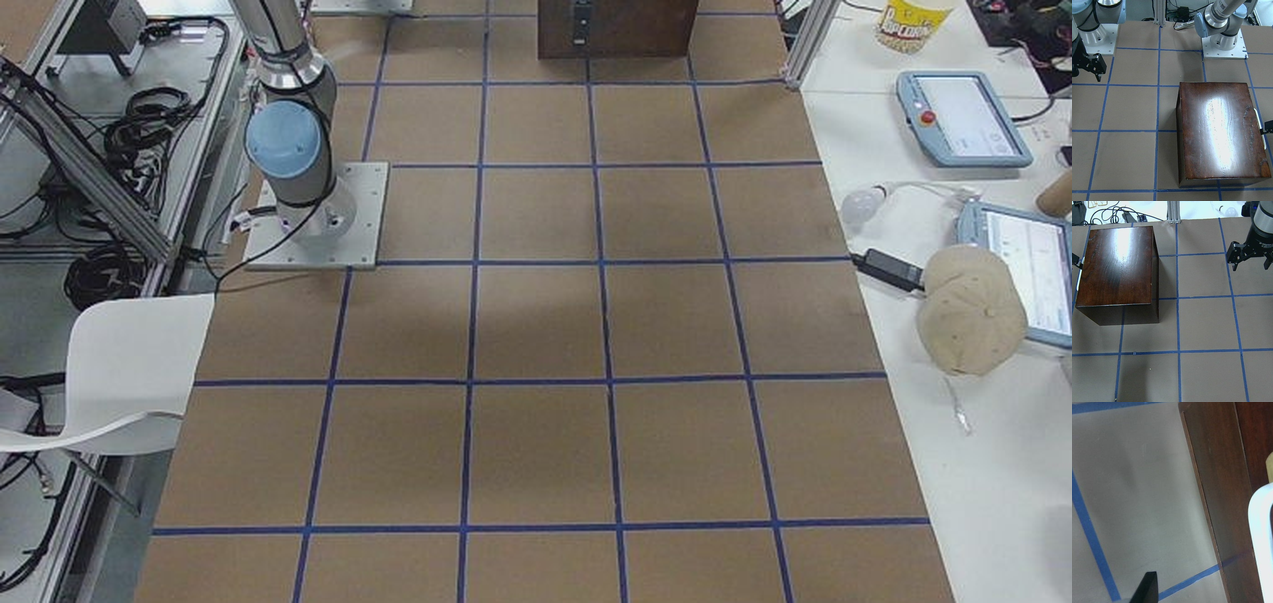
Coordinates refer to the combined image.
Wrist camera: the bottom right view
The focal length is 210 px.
Is the gripper currently to the right of the handle at pixel (1262, 540), so that it must move left? Yes or no?
Answer: no
